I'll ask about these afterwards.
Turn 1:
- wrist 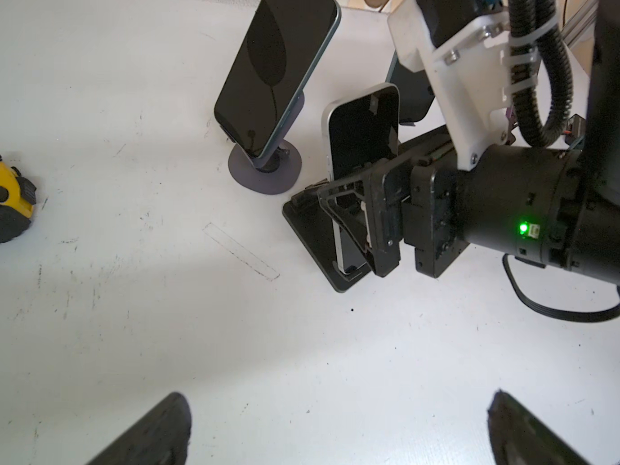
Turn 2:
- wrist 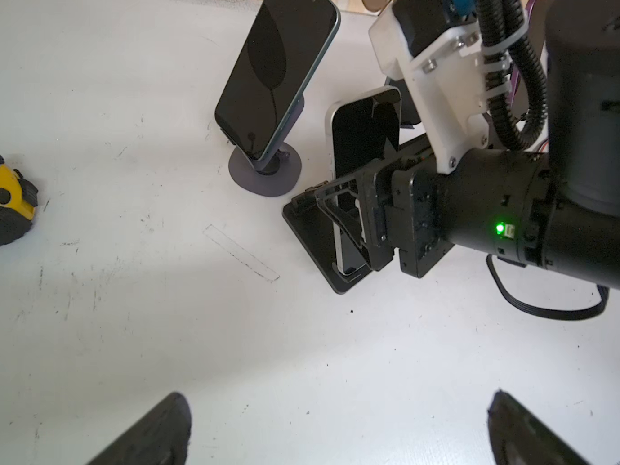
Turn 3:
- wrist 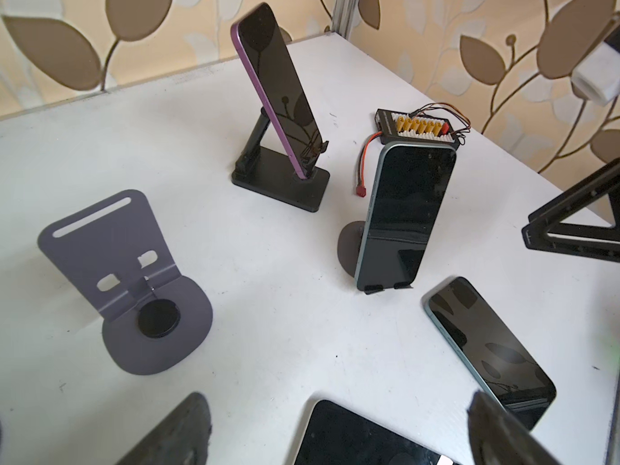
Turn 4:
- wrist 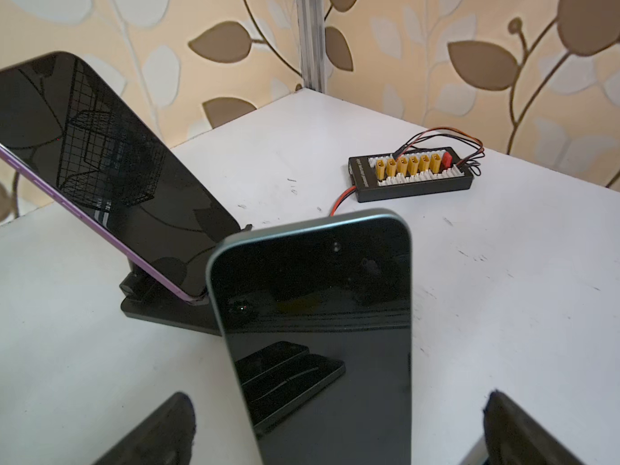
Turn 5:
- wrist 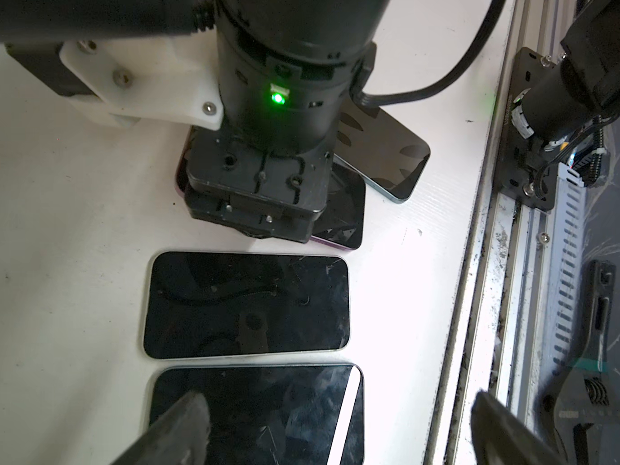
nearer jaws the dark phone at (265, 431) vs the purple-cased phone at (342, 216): dark phone
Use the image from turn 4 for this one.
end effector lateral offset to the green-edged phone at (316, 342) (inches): 0.3 to the left
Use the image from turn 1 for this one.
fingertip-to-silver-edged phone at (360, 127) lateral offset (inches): 0.7 to the right
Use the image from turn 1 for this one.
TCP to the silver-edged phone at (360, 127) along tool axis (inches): 6.5
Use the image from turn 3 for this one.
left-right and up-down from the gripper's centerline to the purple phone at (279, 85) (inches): 2.2 to the left, then 3.2 up
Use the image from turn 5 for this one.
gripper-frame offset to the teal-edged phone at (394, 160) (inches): 2.1 to the right, then 0.8 up, then 9.0 forward
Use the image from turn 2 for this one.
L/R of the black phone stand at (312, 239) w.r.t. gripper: left
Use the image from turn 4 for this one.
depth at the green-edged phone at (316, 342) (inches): 4.5
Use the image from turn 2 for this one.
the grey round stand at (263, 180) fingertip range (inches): 11.9
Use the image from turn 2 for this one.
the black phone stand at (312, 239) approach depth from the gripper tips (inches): 9.4
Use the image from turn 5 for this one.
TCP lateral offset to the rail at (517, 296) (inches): 6.8 to the right
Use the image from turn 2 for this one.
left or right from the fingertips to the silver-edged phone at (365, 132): right
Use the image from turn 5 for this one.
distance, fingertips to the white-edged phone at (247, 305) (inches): 5.8
